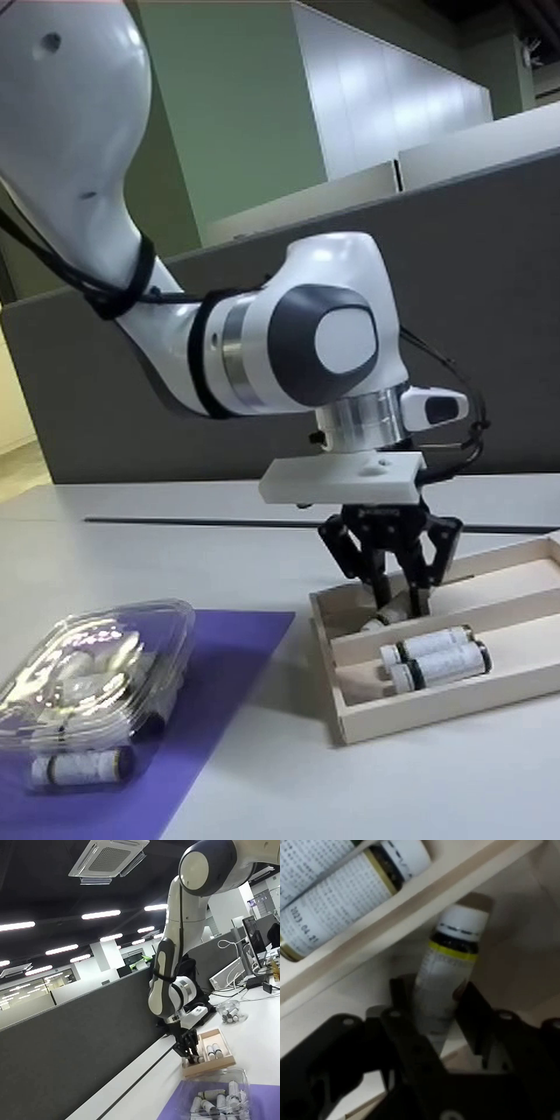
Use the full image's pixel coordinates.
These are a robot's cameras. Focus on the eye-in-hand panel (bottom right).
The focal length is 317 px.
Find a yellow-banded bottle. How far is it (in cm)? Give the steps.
Position in the image: (444, 974)
Edges: (421, 960), (469, 978)
Size in pixels = √((469 - 421)² + (978 - 960)²) = 51 px
Physical size ≈ 2.3 cm
Distance = focal length × physical size / size in pixels = 317 × 2.3 / 51 = 14.3 cm
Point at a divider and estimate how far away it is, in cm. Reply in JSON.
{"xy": [333, 966], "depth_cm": 14.9}
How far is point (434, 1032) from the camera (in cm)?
15.1
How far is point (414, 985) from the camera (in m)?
0.167
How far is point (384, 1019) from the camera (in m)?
0.124
